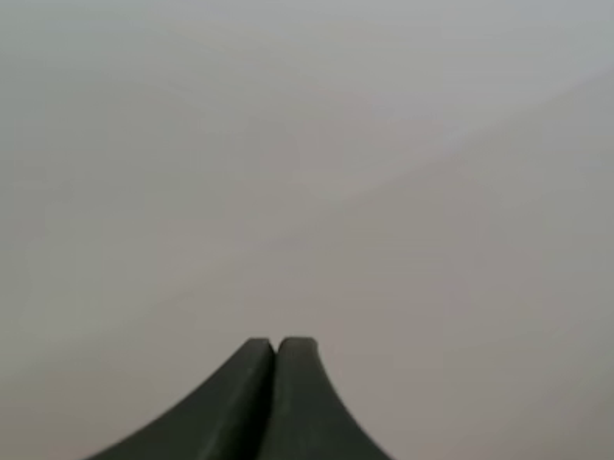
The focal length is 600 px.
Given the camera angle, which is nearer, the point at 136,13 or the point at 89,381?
the point at 136,13

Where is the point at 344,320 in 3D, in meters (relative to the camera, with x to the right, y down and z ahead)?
(0.028, 0.067, 0.450)

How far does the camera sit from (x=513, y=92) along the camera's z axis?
355 mm

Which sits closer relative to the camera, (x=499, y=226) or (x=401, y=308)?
(x=499, y=226)

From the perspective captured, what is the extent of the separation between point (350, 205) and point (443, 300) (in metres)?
0.106

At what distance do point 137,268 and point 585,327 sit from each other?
1.095 ft

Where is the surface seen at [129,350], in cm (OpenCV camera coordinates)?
(-13.3, 9.1, 47.0)

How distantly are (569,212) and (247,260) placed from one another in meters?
0.223

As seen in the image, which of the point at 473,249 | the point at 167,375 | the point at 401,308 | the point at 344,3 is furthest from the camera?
the point at 167,375

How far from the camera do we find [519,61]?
0.345m

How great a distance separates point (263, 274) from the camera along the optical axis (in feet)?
1.410

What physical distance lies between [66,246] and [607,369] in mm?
419

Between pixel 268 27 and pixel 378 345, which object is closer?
pixel 268 27

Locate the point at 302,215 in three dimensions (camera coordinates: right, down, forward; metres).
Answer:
(-0.003, -0.010, 0.405)

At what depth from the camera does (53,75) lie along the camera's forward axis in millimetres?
360

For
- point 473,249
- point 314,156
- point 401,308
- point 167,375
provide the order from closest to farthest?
point 314,156, point 473,249, point 401,308, point 167,375

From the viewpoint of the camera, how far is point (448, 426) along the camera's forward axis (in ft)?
1.659

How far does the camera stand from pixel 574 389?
48.3 centimetres

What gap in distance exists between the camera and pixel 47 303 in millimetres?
449

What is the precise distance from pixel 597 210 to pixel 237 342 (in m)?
0.276

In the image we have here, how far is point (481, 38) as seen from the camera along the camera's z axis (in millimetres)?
338

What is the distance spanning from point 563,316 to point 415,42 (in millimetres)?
240

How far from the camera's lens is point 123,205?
405mm
